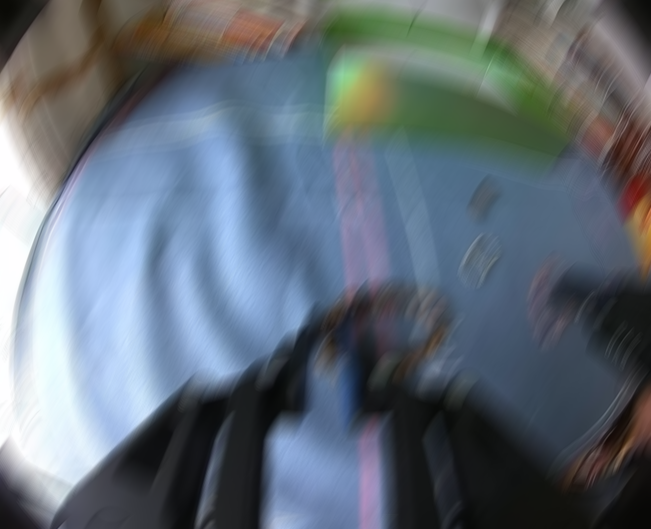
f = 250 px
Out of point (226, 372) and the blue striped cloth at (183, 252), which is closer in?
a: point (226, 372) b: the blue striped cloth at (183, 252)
a: point (226, 372)
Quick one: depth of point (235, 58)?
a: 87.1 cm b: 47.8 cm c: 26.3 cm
c: 26.3 cm
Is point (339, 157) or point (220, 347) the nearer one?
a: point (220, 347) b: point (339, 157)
a: point (220, 347)
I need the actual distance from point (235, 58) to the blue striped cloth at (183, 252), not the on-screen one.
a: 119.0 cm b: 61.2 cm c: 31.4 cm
c: 31.4 cm
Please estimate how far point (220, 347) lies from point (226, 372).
1.5 cm
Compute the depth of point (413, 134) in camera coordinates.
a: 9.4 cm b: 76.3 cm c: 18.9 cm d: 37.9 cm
c: 18.9 cm
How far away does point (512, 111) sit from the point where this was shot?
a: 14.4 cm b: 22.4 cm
a: 14.4 cm
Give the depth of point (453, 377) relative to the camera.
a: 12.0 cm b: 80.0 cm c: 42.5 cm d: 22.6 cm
a: 12.0 cm
